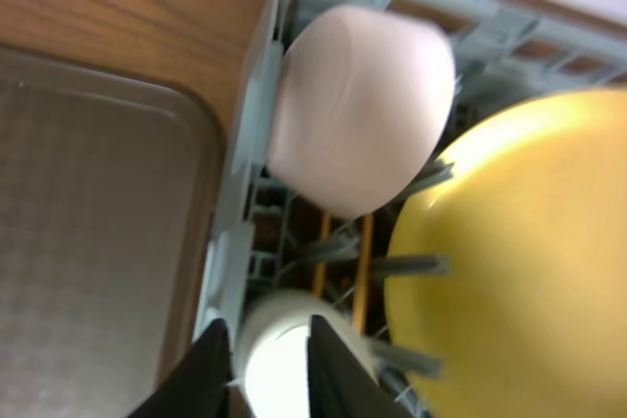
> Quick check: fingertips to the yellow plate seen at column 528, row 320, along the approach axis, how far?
9 cm
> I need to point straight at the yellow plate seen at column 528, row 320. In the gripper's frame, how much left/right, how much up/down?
Right by 14 cm; down by 6 cm
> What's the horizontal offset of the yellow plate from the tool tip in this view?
Right by 14 cm
